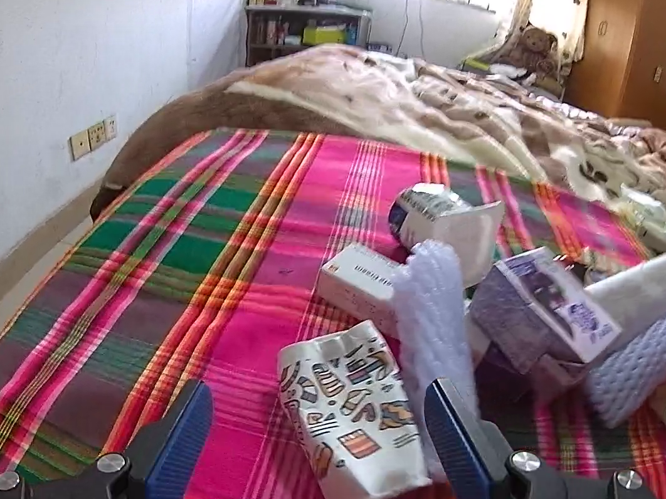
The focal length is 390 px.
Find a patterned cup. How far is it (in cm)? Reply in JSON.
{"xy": [350, 420], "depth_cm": 14.6}
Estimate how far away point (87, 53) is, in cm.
93.1
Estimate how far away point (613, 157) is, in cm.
68.7
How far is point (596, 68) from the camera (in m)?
1.603
